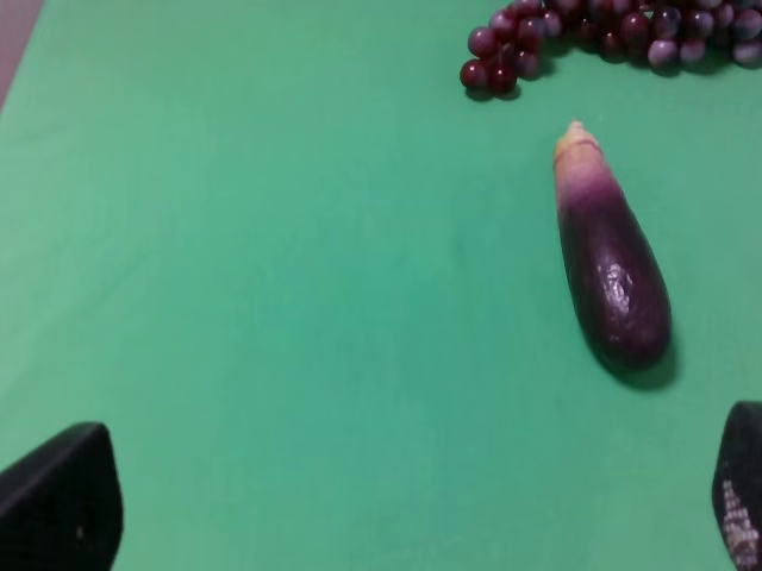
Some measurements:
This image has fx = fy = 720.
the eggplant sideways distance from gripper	Right: 11 centimetres
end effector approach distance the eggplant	23 centimetres
